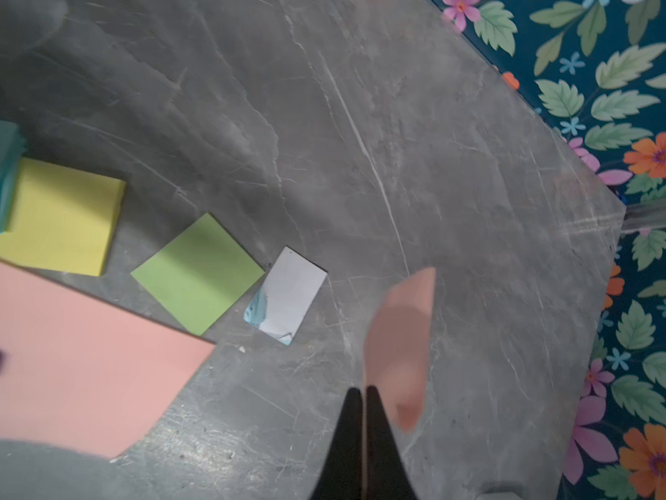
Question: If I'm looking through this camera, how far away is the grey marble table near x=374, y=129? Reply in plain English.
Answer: Measured from the camera, the grey marble table near x=374, y=129 is 13.1 in away.

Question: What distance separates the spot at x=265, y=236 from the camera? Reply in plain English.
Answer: The depth of the spot at x=265, y=236 is 11.4 in.

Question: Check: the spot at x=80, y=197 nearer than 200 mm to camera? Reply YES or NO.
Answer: NO

